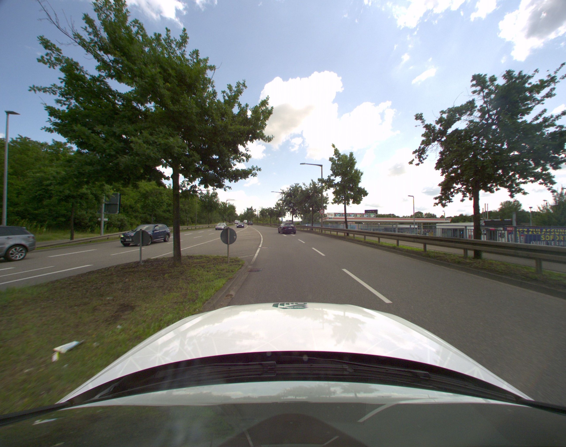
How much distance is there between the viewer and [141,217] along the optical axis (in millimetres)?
37490

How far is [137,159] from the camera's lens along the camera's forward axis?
14.8ft

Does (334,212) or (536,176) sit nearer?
(536,176)

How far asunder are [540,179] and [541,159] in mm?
1356

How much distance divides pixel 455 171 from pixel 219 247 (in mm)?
13200

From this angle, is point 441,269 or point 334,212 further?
point 334,212

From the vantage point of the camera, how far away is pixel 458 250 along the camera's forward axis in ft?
33.2

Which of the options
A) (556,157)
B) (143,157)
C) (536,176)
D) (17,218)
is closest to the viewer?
(143,157)

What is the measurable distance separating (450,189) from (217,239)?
63.1ft

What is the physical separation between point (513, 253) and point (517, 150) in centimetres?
319

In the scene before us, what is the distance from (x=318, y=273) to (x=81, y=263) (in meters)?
10.8

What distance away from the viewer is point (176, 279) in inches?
230

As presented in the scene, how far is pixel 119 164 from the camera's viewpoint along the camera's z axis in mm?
4821

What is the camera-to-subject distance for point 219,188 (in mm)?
7721

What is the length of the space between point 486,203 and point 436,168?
22219 mm

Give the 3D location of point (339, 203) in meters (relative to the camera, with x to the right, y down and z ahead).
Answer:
(5.22, -1.86, 20.95)

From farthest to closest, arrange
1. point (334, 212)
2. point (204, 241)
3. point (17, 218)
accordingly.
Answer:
point (334, 212)
point (17, 218)
point (204, 241)

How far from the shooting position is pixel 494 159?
656cm

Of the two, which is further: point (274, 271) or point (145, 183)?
point (145, 183)

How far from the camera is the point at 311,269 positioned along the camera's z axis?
23.4 ft

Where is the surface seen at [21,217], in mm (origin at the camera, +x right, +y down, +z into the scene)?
(-27843, -457, 22231)

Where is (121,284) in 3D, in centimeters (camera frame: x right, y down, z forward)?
(-435, 160, 556)

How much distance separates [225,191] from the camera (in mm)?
7645
